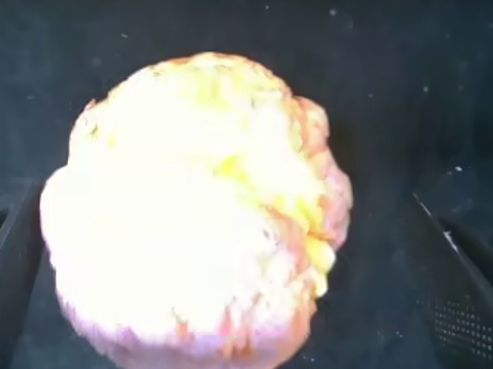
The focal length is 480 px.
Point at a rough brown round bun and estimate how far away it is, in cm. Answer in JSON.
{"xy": [195, 202], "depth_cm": 8.9}
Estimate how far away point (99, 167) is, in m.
0.096
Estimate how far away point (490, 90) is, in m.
0.124
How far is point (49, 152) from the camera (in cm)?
13.8
